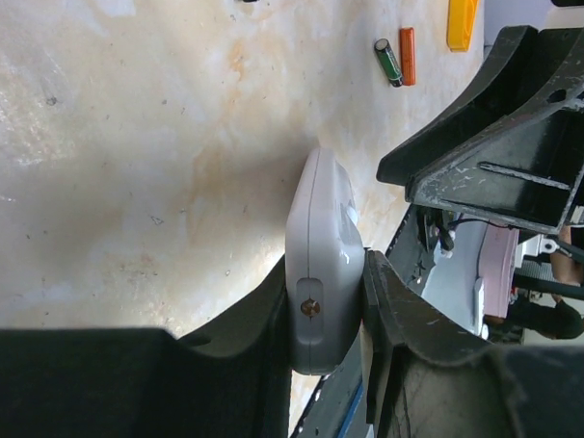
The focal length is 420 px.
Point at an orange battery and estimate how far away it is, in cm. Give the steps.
Pixel: (407, 33)
Edge pixels: (406, 28), (408, 84)
Span in pixels = sqrt((408 - 406)^2 + (84 - 28)^2) = 56 px
Real span: about 4.2 cm
Distance from the camera = focal length * real span / span in pixels = 420 * 4.2 / 56 = 31.5 cm
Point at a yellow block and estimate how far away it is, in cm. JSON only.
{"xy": [458, 23], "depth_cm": 43.0}
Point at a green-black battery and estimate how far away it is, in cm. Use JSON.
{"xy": [384, 53], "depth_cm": 28.4}
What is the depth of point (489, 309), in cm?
89.4
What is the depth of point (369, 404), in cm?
11.7
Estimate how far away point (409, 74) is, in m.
0.329
